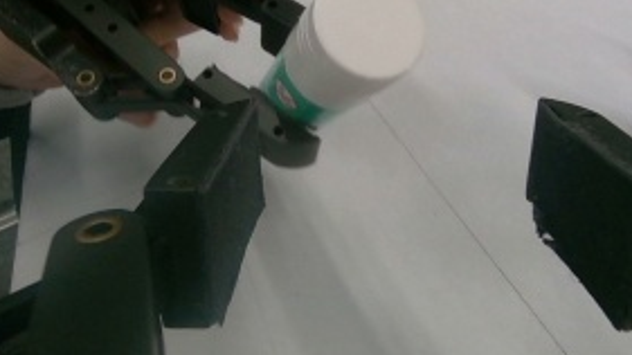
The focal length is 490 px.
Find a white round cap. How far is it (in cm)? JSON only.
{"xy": [365, 30], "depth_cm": 10.4}
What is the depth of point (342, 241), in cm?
21.6
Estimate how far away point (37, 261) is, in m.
0.24
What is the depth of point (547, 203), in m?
0.09
